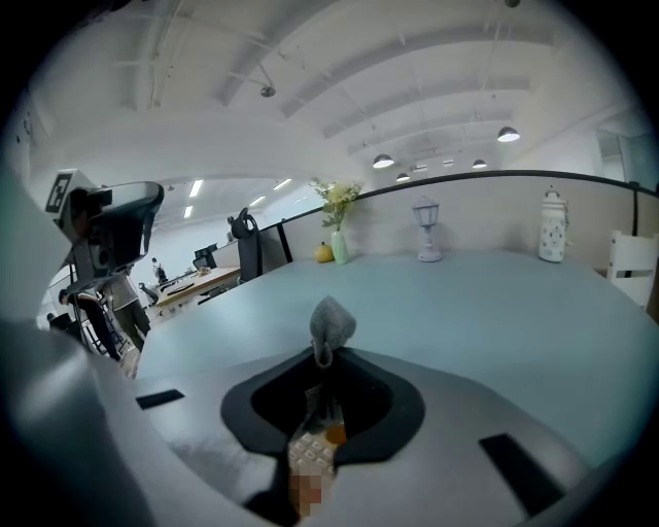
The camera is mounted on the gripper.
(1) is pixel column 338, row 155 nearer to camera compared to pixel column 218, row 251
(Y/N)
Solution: N
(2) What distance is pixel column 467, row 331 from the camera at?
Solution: 0.16m
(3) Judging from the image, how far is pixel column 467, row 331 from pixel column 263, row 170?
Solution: 3.47m
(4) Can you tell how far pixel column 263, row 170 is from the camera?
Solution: 2.60m
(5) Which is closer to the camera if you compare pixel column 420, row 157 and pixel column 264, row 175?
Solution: pixel column 264, row 175
